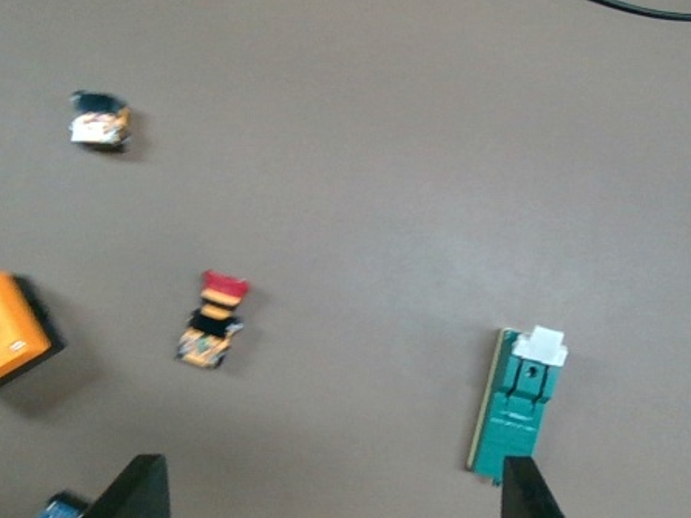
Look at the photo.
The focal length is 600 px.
The real-world distance between the load switch at (518, 402) and the red-capped button at (214, 322) is approximately 25 cm.
As the crow flies, point (543, 65) to point (662, 5) is 13 cm.
From the viewpoint of this photo, the red-capped button at (214, 322) is 49 cm away.
Relative to the camera, the load switch at (518, 402) sits at a depth of 47 cm.
The range from the camera to point (662, 5) is 53 cm.
